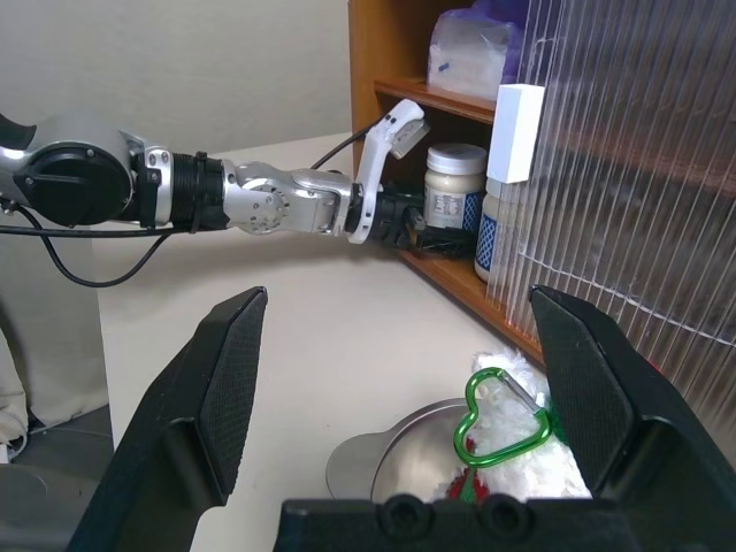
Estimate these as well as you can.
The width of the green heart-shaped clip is 4.0cm.
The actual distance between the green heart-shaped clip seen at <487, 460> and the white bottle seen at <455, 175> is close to 24.0cm.
